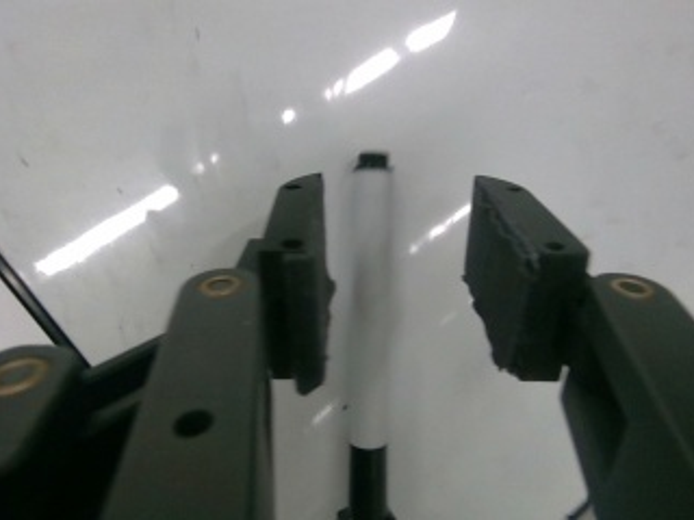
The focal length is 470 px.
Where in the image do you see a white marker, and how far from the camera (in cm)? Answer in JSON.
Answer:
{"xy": [369, 315], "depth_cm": 12.6}

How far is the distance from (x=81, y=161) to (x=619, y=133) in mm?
153

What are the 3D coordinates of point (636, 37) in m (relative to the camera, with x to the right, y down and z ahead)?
(0.094, -0.072, 0.147)

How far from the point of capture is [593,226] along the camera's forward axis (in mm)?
146

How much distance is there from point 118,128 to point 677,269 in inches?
6.91

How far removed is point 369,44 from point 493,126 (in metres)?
0.042

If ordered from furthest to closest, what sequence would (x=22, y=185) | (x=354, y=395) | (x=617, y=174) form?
(x=617, y=174)
(x=354, y=395)
(x=22, y=185)

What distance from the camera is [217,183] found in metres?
0.116

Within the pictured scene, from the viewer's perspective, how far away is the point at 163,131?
11.2 centimetres

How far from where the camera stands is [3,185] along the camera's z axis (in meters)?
0.104

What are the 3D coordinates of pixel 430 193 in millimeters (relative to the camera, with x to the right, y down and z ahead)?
(23, -18, 130)

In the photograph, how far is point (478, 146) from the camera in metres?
0.134

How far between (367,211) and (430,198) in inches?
0.79

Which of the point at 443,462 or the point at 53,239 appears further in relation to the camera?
the point at 443,462

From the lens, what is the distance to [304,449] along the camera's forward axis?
0.125m

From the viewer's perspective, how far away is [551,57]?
0.139 m

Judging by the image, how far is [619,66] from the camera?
14.5cm

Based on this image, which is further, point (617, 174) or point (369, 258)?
point (617, 174)
